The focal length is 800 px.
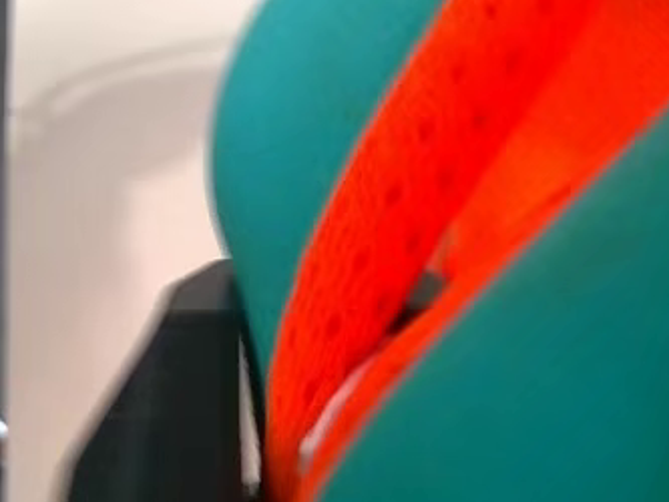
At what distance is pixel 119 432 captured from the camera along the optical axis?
0.207ft

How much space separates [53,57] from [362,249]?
418 mm

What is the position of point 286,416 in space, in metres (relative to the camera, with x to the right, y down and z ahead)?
(-0.004, 0.013, 0.065)

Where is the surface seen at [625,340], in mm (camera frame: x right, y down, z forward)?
(20, 6, 58)

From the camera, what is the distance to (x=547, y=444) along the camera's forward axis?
5.8cm

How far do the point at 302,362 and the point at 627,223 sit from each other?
0.03m

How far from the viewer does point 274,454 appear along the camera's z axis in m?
0.07

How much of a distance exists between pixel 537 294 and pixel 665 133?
16 mm

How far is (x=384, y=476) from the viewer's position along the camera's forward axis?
2.44 inches

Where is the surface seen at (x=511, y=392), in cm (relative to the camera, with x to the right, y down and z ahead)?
(1.3, 1.0, 6.0)

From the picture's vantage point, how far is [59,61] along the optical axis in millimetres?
429

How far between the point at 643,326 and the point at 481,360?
0.038ft

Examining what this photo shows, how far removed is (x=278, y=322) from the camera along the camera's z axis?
67 millimetres

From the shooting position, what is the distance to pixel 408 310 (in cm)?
6.6

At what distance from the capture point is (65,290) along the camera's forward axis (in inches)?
12.72

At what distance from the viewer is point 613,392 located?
2.26 inches
